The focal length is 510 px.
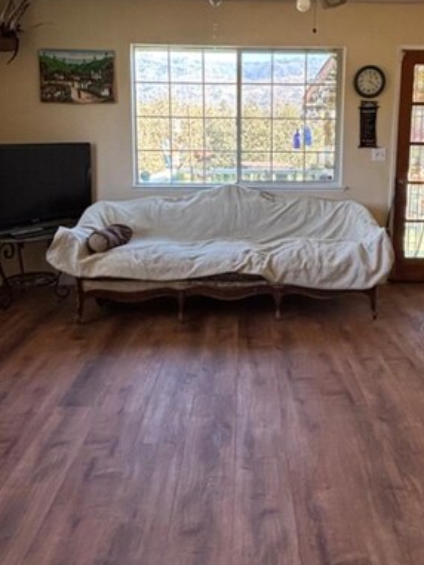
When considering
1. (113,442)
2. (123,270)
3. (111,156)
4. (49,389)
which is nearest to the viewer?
(113,442)

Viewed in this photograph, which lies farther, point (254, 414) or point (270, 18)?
point (270, 18)

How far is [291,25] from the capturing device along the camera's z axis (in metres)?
4.12

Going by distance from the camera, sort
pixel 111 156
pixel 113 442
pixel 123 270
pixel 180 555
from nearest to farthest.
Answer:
pixel 180 555 < pixel 113 442 < pixel 123 270 < pixel 111 156

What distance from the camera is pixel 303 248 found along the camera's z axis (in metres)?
3.86

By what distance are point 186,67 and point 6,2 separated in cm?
158

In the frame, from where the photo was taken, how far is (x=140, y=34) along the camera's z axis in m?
4.22

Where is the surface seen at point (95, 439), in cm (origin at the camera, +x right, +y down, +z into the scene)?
(-51, 68, 255)

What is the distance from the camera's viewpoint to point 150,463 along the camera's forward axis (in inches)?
92.7

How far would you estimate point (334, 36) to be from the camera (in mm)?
4118

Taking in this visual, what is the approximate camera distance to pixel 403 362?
3.14 metres

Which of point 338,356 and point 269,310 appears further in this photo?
point 269,310

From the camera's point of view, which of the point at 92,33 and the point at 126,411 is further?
the point at 92,33

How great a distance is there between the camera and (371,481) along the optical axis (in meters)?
2.17

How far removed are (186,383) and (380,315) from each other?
68.4 inches

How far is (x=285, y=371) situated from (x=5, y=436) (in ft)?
4.79

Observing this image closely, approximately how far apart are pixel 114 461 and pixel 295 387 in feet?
3.36

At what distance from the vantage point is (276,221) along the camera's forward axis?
14.4 ft

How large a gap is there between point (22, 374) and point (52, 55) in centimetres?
272

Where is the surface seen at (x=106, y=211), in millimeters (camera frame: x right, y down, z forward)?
(-870, -636, 4352)

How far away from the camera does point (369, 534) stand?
6.28 feet

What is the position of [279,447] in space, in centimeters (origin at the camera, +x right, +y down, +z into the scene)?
(31, 70, 241)

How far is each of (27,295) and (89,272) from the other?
110cm
